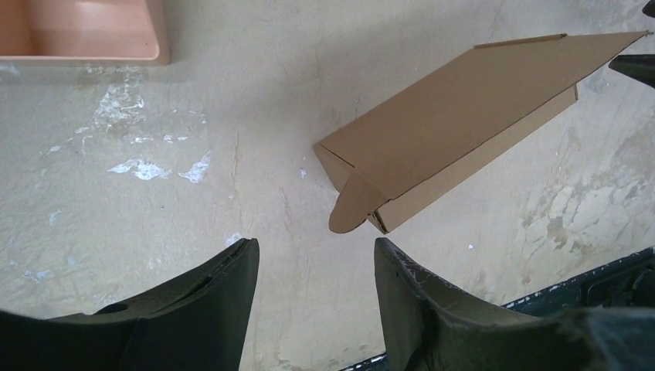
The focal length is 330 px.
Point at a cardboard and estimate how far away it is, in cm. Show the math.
Location: (408, 151)
Edges: (339, 195), (603, 34)
Size in pixels = sqrt((603 - 339)^2 + (195 - 34)^2) = 309 px
Real size ≈ 19.8 cm
Distance from the camera = focal length * real size / size in pixels = 330 * 19.8 / 309 = 21.1 cm
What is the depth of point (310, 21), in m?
0.26
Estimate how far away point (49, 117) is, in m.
0.23
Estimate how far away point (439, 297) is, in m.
0.08
